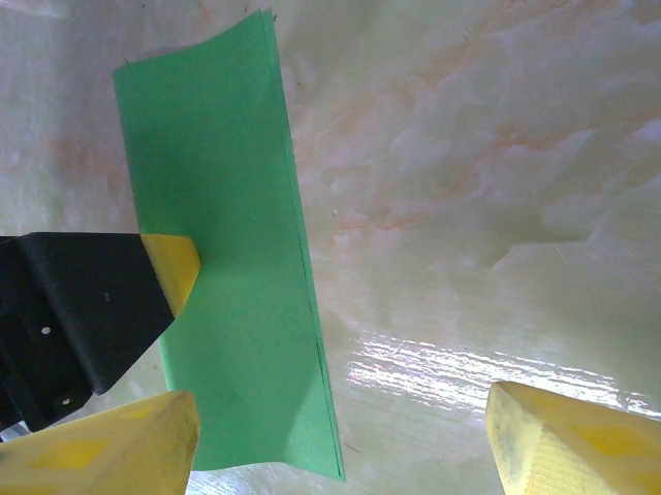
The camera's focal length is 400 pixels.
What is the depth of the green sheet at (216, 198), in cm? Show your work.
Physical size ~ 20.3 cm
Endpoints: (193, 48), (258, 461)
Apparent size = sqrt((258 - 193)**2 + (461 - 48)**2) = 418 px
Depth = focal length * physical size / apparent size = 400 * 20.3 / 418 = 19.4 cm
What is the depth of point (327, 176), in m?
0.152
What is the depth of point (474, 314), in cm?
12.8
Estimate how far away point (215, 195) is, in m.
0.190
